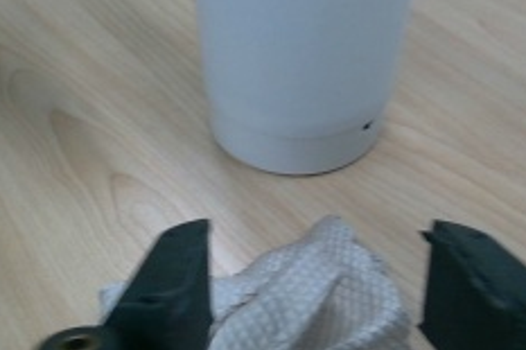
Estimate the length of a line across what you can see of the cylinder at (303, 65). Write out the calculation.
True size ≈ 7.5 cm
Endpoints: (204, 65), (396, 65)
Size in pixels = 396 − 204 = 192 px
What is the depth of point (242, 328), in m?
0.10
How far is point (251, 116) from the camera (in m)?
0.19
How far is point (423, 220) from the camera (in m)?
0.20
